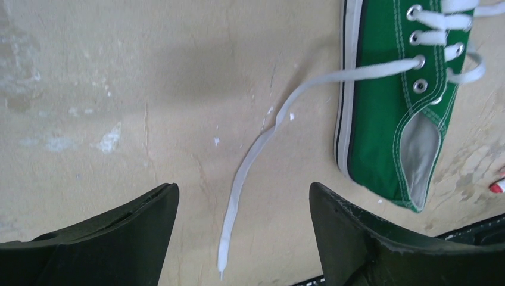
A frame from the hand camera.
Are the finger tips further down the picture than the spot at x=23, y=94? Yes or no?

Yes.

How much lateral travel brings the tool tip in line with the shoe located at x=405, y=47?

To line the gripper up with the shoe located at x=405, y=47, it needs to move 0.117 meters right.

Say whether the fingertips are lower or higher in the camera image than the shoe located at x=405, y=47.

The fingertips are lower in the camera image.

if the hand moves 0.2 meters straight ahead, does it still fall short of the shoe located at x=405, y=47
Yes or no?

No

